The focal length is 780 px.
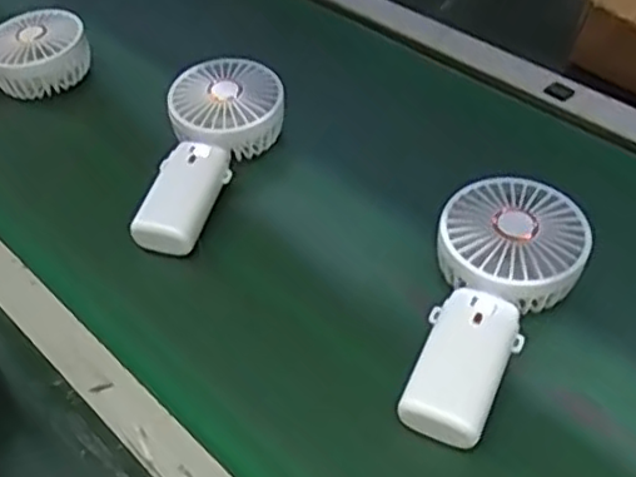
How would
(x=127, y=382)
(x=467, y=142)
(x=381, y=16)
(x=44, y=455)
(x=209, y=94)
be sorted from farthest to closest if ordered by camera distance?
(x=381, y=16), (x=467, y=142), (x=209, y=94), (x=127, y=382), (x=44, y=455)

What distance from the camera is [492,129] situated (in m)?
0.662

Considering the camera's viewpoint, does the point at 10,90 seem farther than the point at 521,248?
Yes

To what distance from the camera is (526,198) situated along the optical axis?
1.683 ft

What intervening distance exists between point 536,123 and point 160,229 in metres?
0.320

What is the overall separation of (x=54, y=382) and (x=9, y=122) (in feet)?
1.134

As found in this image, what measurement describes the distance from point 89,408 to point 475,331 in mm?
223

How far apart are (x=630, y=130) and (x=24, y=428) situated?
0.489m

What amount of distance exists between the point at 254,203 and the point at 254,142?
55 mm

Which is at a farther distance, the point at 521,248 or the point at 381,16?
the point at 381,16

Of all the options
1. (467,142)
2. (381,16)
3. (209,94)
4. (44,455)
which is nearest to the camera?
(44,455)

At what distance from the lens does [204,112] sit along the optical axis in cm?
59.3

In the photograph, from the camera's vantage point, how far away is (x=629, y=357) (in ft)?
1.591

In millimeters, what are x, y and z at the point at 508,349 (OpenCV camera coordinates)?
(108, 63, 456)

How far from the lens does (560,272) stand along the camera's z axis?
477 mm

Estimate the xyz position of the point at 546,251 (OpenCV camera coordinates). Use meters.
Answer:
(0.136, 0.008, 0.486)

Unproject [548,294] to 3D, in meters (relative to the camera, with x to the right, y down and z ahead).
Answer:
(0.139, 0.034, 0.491)

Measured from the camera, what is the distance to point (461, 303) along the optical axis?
1.552 ft

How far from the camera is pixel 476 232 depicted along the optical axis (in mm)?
500

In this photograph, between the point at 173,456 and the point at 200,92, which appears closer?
the point at 173,456

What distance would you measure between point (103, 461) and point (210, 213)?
0.676 ft

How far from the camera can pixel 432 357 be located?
0.450m

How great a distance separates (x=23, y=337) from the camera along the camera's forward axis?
43.8 centimetres
